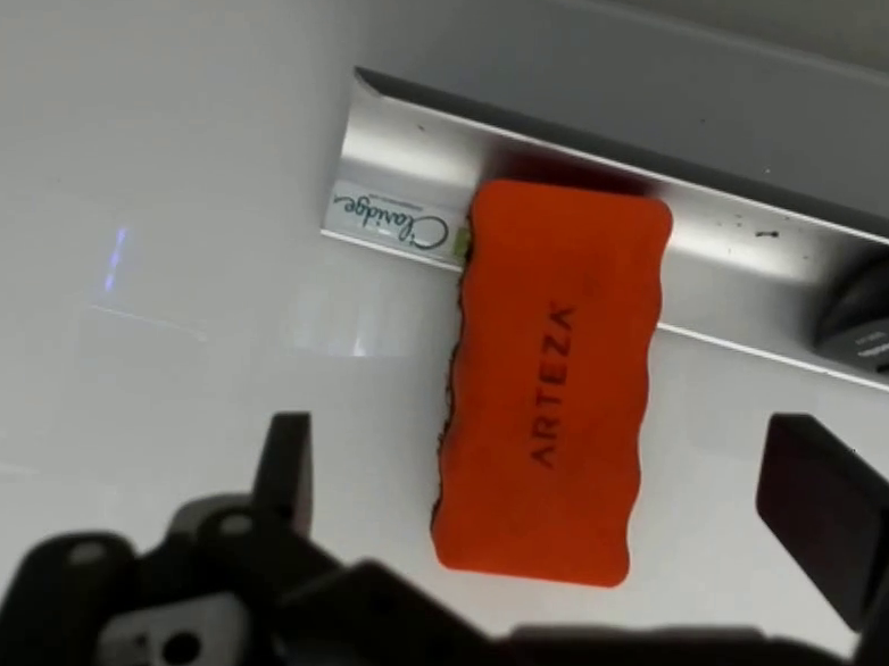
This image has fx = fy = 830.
the duster at (554, 381), width
I need it in cm. Format: JSON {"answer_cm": 5.6}
The duster at (554, 381), length end to end? I need it in cm. Format: JSON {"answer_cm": 11.1}
I'm wondering how far the duster at (554, 381) is from the white board at (19, 529). I need it in cm. Format: JSON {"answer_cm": 19.2}
